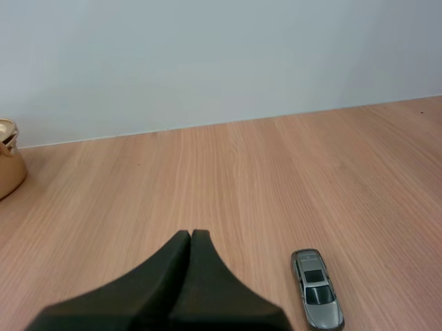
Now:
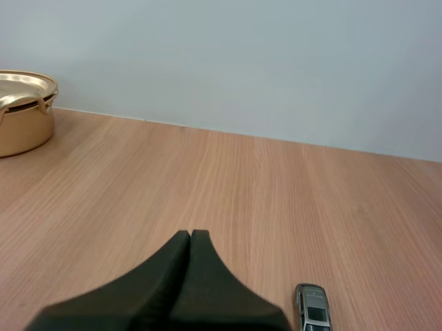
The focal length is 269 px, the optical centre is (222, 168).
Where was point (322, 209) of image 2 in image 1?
[305, 174]
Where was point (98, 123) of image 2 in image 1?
[70, 151]
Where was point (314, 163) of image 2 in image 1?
[289, 132]
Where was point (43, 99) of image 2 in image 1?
[2, 143]
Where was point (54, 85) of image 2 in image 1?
[12, 125]
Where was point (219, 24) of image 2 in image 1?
[158, 22]
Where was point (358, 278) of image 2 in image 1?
[352, 231]
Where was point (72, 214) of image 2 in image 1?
[60, 245]
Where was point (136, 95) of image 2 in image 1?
[99, 114]
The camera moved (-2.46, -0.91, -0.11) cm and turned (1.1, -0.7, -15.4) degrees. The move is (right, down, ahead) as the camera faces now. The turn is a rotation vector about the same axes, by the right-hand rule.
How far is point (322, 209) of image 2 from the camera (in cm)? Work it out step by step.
In image 1: (305, 174)
Lens distortion: small
Without the rotation = (305, 174) rotated by (-1.1, 0.7, 15.4) degrees = (303, 202)
Parallax in x = 303 - 322 = -19 px
Pixels from centre = 303 - 222 = 81 px
Depth = (focal length * move right - pixels from centre * move ahead) / parallax = (269 * (-2.46) - 81 * (-0.11)) / (-19) = (-661.74 - (-8.91)) / (-19) = -652.83 / (-19) = 34.4 cm
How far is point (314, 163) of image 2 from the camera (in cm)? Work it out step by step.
In image 1: (289, 132)
Lens distortion: small
Without the rotation = (289, 132) rotated by (-1.1, 0.7, 15.4) degrees = (299, 157)
Parallax in x = 299 - 314 = -15 px
Pixels from centre = 299 - 222 = 77 px
Depth = (focal length * move right - pixels from centre * move ahead) / parallax = (269 * (-2.46) - 77 * (-0.11)) / (-15) = (-661.74 - (-8.47)) / (-15) = -653.27 / (-15) = 43.6 cm
